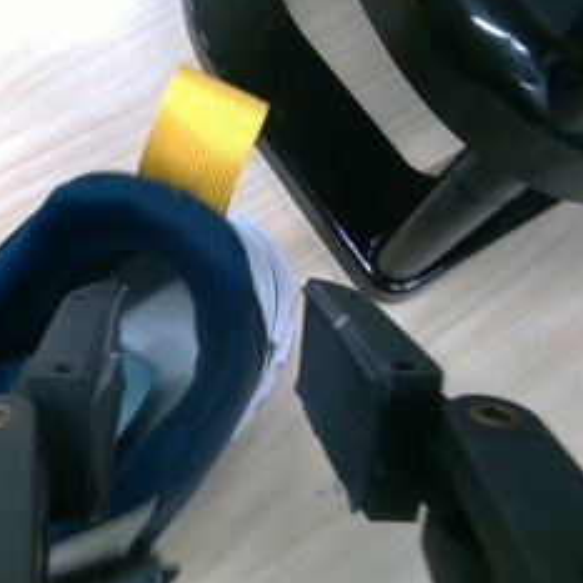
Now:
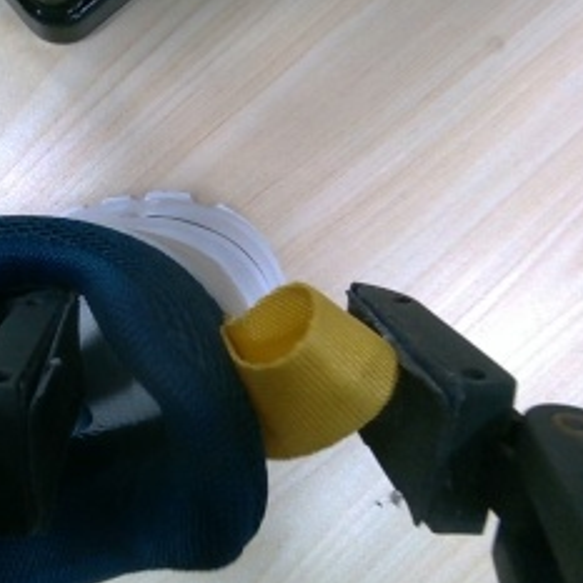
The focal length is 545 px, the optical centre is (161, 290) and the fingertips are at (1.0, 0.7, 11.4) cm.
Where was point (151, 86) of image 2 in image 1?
[460, 347]
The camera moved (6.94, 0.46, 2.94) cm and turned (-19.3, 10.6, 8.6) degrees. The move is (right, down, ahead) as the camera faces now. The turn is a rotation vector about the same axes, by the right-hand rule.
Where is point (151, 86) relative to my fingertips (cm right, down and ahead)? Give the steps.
Match in image 1: (460, 347)
Lens distortion: small
Corrected for the turn = (460, 347) rotated by (19.3, -10.6, -8.6) degrees = (338, 127)
Disparity in x = 338 − 151 = 187 px
Pixels from centre = 338 − 161 = 177 px
Depth = (focal length × move right − pixels from centre × move ahead) ÷ disparity = (545 × 6.94 − 177 × 2.94) ÷ 187 = (3782.3 − 520.38) ÷ 187 = 3261.92 ÷ 187 = 17.4 cm
Right of the camera = (x − centre x) × depth ÷ focal length = (151 − 161) × 17.4 ÷ 545 = -0.3 cm
Down from the camera = (y − centre y) × depth ÷ focal length = (86 − 290) × 17.4 ÷ 545 = -6.5 cm
Offset = (right, down, depth) − fingertips = (-0.3, -6.5, 17.4) − (1.0, 0.7, 11.4) = (-1.3, -7.2, 6.0) cm
Is that point where the fingertips would close? no
